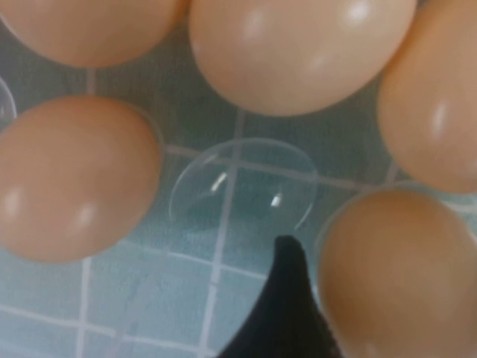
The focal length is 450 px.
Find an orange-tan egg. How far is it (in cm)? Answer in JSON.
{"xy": [280, 57], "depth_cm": 9.0}
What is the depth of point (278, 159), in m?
0.14
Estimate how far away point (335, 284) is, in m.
0.11
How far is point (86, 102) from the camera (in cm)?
12.0
